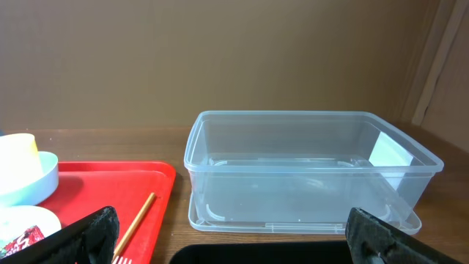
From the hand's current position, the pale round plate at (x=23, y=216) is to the left.
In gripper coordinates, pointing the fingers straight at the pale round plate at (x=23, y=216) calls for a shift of 285 mm left and 167 mm down.
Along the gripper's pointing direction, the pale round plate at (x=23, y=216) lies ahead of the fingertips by 169 mm.
